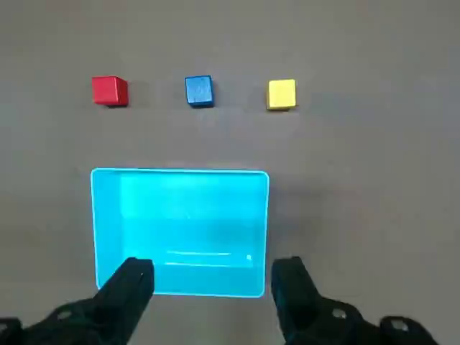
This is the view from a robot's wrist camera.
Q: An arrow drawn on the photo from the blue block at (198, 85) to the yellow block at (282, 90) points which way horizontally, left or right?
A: right
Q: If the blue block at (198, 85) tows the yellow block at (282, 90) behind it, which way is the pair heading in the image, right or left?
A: left
